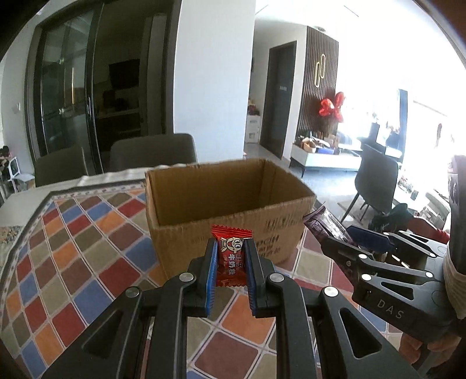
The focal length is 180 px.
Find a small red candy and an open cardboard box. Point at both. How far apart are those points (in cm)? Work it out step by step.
Small red candy: at (231, 259), depth ≈ 10.8 cm
Open cardboard box: at (227, 204), depth ≈ 37.2 cm
Gap in the image plane ≈ 2.7 cm
Depth gap = 37.2 − 10.8 = 26.4 cm
Total distance = √(gap in the image plane² + depth gap²) = √(2.7² + 26.4²) = 26.5 cm
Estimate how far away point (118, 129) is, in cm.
260.8
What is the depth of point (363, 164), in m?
1.108
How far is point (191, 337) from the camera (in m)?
0.192
